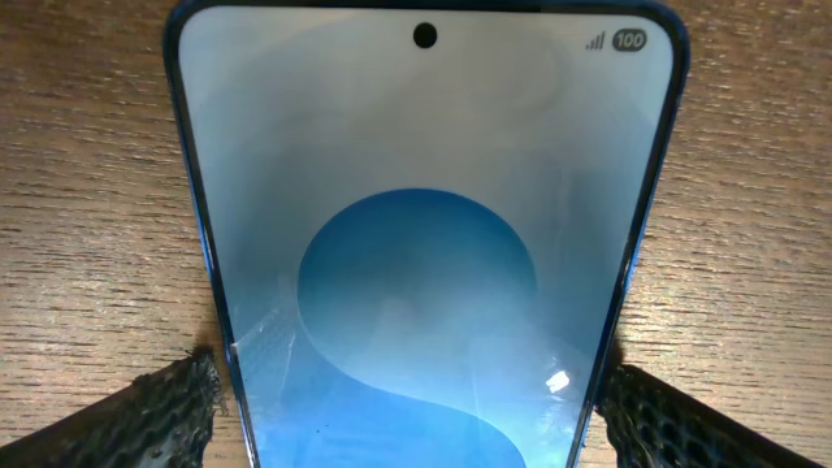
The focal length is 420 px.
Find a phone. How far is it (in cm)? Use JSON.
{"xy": [425, 138], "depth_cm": 7.1}
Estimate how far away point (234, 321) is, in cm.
8.5
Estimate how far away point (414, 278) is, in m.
0.082
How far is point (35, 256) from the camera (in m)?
0.085
